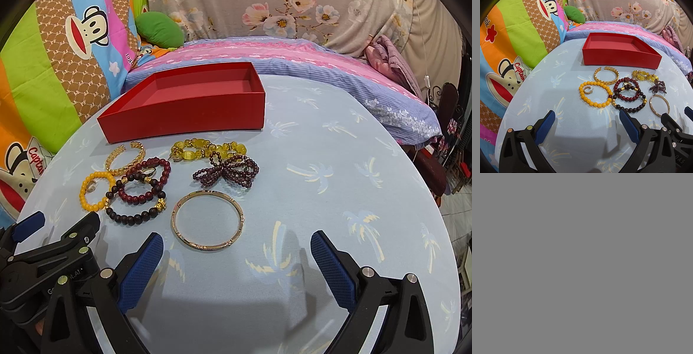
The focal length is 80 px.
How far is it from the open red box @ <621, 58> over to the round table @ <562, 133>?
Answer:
21.0 cm
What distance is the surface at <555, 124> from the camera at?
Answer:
12.1 cm
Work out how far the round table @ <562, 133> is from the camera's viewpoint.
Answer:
11.1 cm
